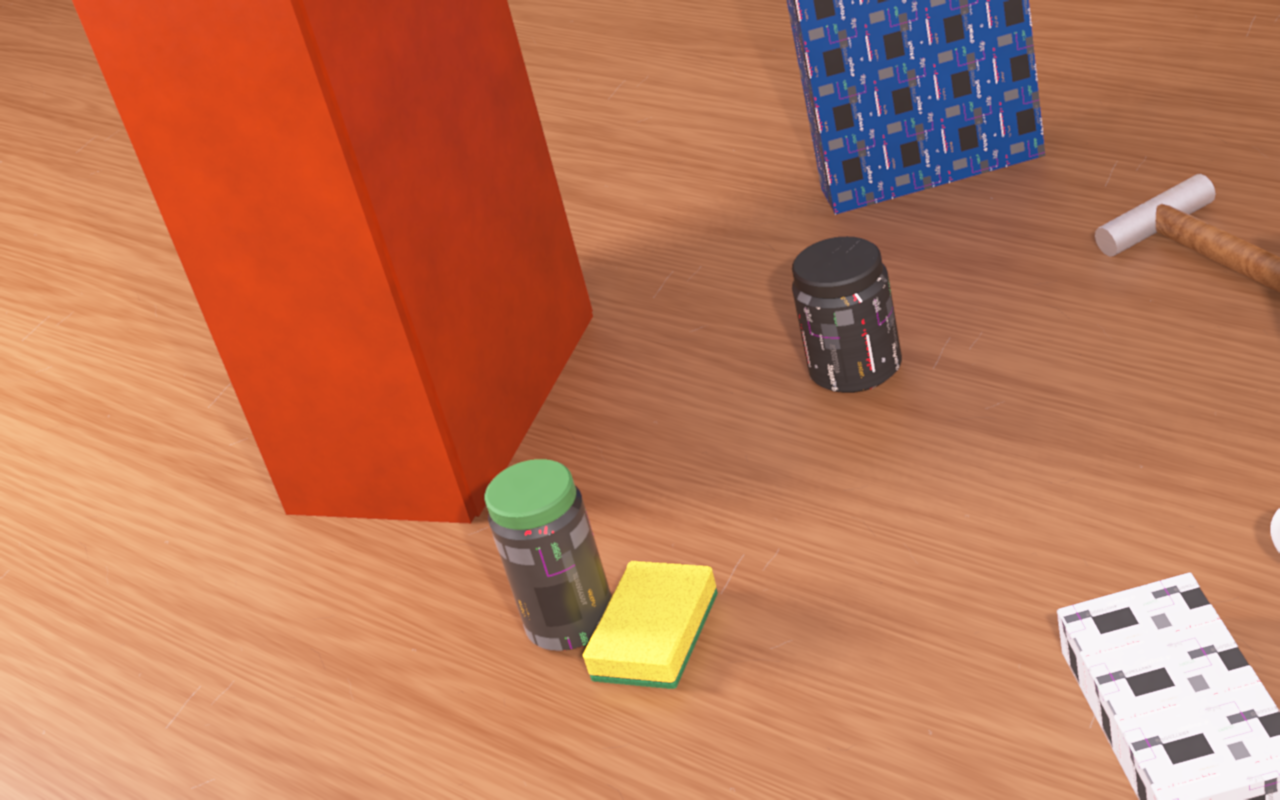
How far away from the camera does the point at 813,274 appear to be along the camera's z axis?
150.1 centimetres

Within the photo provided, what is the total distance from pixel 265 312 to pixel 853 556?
1.555 feet

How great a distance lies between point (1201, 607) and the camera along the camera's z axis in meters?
1.22

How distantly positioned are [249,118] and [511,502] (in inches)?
12.71

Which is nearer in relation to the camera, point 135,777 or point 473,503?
point 135,777

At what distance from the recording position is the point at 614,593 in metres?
1.37

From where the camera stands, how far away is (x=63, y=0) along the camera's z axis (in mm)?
2687

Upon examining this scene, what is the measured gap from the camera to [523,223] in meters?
1.59

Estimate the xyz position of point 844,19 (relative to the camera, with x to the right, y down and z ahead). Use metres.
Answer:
(0.177, -0.330, 1.669)

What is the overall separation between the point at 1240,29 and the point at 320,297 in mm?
997

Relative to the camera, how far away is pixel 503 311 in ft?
5.10

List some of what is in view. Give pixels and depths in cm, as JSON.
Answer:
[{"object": "hammer", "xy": [1189, 232], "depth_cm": 159.1}]

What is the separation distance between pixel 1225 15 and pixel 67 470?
1.20 meters

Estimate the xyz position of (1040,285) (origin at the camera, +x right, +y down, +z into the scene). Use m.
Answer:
(0.336, -0.096, 1.613)

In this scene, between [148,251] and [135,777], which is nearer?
[135,777]

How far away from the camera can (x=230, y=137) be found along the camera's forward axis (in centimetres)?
134.9

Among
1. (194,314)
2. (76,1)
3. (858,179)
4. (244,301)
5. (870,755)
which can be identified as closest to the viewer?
(870,755)

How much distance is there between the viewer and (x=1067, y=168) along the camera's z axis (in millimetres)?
1754
